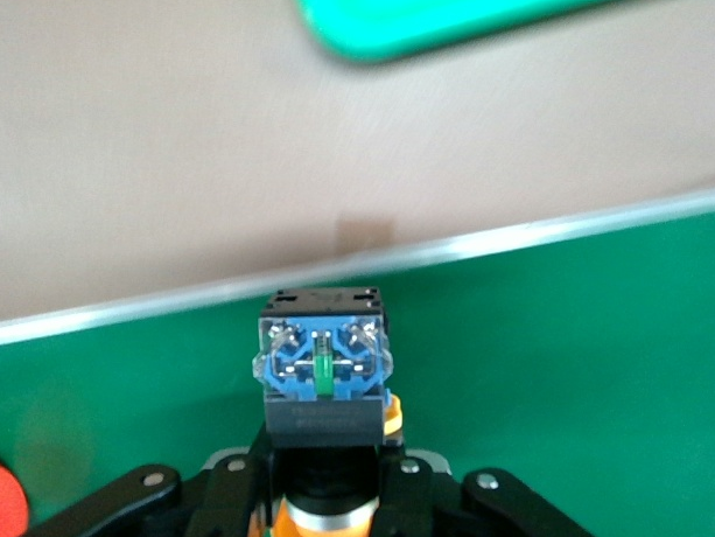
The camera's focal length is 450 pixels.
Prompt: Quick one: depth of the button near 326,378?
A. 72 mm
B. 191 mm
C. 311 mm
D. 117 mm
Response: D

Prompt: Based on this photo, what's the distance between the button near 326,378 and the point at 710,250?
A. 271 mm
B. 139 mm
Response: B

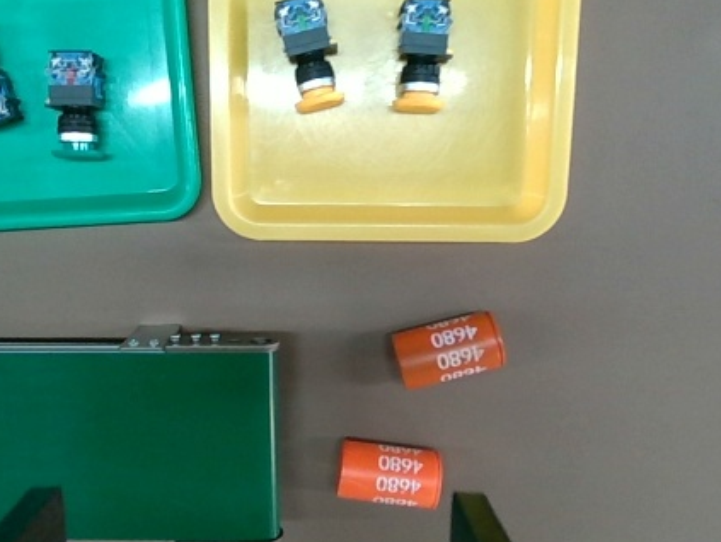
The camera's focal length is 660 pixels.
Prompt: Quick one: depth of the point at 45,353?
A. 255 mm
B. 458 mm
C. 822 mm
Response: B

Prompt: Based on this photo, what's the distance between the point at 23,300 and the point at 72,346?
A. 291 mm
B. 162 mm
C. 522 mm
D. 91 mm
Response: D

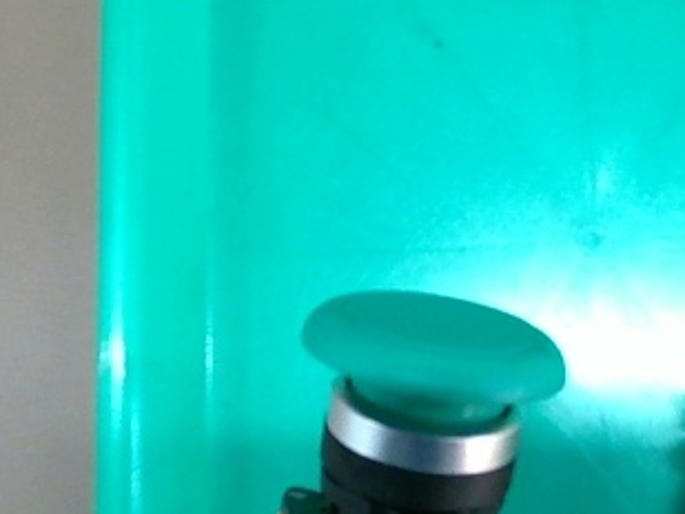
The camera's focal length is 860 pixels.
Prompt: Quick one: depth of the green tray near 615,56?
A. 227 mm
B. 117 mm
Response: A

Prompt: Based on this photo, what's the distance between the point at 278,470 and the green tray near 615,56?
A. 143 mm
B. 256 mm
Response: A

